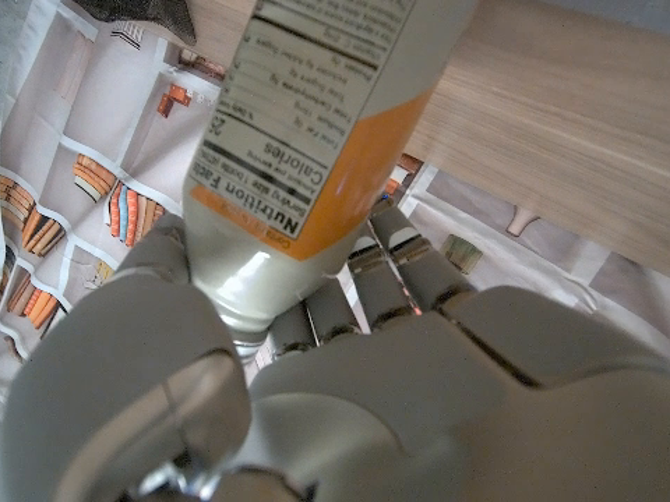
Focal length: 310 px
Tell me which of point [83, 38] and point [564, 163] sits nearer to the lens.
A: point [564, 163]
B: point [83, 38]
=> A
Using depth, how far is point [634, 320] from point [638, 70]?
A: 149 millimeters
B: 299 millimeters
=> B
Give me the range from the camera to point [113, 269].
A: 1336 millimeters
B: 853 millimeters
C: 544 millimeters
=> C
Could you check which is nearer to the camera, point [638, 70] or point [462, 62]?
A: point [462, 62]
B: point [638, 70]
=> B
